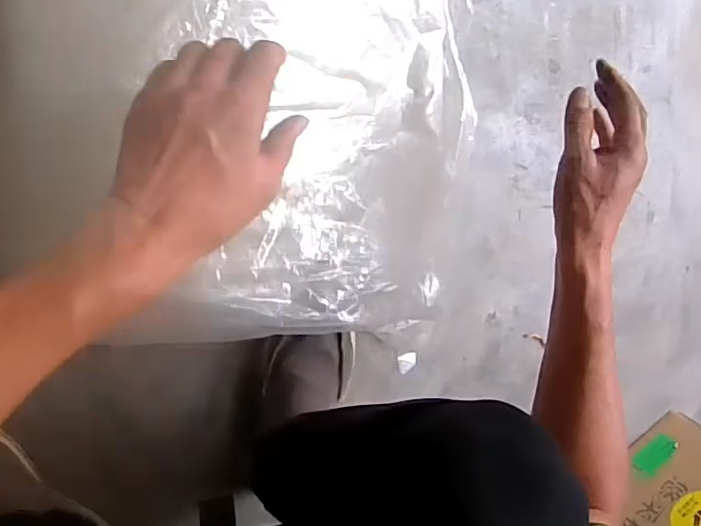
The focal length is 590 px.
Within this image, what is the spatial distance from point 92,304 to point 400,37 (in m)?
0.373

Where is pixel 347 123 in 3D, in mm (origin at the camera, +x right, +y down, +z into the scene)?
(-2, -120, 494)

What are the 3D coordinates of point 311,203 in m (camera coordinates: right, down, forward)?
(-0.032, -0.049, 0.476)

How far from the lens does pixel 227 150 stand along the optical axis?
0.301 m

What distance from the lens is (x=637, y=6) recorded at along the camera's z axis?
726 millimetres

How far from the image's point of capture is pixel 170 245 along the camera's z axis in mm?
296

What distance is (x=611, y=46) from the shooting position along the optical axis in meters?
0.721

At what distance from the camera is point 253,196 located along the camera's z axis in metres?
0.327

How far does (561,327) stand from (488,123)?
1.059ft

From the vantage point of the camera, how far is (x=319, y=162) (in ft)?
1.563

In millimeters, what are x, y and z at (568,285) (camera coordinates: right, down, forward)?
(168, 20, 426)

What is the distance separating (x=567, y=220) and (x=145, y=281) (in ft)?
0.990

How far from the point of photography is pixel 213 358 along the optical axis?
600 millimetres

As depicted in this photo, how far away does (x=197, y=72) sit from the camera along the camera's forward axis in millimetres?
313

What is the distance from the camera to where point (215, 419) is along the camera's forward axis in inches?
25.12
